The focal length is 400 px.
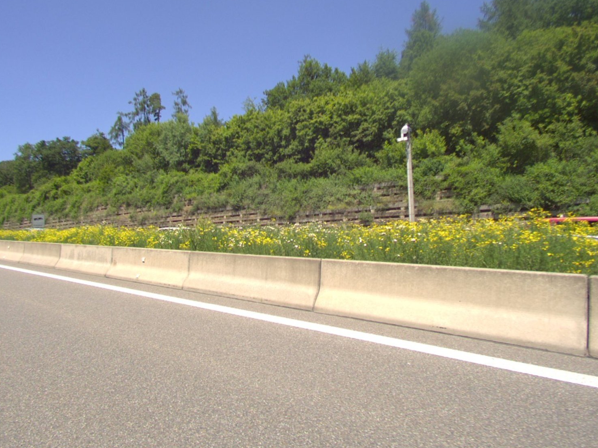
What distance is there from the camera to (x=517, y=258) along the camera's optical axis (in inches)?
216

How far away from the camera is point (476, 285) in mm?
5270

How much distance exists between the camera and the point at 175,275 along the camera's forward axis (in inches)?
354

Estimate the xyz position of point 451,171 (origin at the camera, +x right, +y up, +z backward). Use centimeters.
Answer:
(1054, 358, -2897)

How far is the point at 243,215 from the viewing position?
40091mm

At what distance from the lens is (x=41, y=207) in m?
72.5

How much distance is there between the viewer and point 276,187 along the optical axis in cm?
3864

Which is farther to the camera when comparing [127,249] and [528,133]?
[528,133]

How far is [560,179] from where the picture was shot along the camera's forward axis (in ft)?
80.3

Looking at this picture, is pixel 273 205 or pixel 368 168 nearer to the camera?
pixel 368 168

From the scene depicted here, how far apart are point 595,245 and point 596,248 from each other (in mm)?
42

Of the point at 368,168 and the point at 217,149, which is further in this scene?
the point at 217,149

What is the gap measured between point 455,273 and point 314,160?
32.5m

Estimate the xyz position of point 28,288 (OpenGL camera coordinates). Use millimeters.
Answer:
(-6490, -1504, -9212)

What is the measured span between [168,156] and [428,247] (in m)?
54.4

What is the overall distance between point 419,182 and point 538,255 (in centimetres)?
2560

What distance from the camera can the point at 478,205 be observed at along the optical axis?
2717 centimetres

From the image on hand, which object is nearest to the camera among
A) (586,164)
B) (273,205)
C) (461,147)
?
(586,164)

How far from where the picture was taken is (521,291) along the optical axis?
499 cm

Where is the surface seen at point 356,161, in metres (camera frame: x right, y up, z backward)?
(4.76, 5.15, -34.62)

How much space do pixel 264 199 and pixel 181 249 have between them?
96.2ft

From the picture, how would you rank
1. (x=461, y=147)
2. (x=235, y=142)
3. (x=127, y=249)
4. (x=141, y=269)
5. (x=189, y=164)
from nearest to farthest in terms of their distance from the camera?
1. (x=141, y=269)
2. (x=127, y=249)
3. (x=461, y=147)
4. (x=235, y=142)
5. (x=189, y=164)

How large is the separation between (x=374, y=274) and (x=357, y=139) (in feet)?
110
